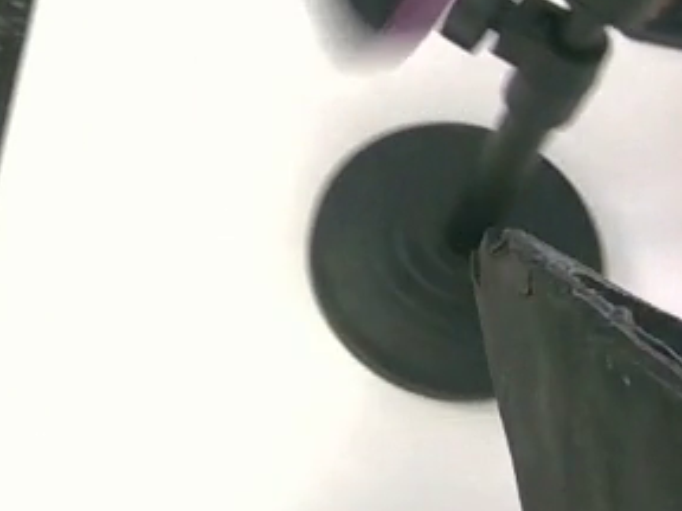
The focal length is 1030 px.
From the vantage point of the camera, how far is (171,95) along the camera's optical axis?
425mm

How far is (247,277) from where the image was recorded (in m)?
0.397

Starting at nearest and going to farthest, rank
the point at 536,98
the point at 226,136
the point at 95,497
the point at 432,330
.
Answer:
1. the point at 536,98
2. the point at 95,497
3. the point at 432,330
4. the point at 226,136

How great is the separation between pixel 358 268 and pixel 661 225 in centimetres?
12.8

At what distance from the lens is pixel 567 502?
0.122 m

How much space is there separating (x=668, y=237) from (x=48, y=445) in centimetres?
25.2

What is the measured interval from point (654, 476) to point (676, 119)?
37.7cm

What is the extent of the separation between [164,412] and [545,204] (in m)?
0.166

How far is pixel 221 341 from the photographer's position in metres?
0.386

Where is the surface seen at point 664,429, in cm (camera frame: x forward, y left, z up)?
(9.6, -2.8, -1.5)

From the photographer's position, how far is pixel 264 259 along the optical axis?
401 mm

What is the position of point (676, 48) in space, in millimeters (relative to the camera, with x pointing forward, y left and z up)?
(464, -146, 92)

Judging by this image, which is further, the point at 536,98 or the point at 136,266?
the point at 136,266

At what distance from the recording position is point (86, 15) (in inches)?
17.19

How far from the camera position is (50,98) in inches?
16.46

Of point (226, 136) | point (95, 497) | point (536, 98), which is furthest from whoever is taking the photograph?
point (226, 136)

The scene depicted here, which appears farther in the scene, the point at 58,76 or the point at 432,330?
the point at 58,76

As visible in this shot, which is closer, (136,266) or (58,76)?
(136,266)

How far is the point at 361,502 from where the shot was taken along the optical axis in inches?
14.56

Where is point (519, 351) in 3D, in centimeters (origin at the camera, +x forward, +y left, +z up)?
(13.7, -2.2, -1.2)

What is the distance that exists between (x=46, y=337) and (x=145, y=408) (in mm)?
46

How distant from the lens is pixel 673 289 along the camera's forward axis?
1.370ft

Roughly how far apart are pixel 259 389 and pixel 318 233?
63mm
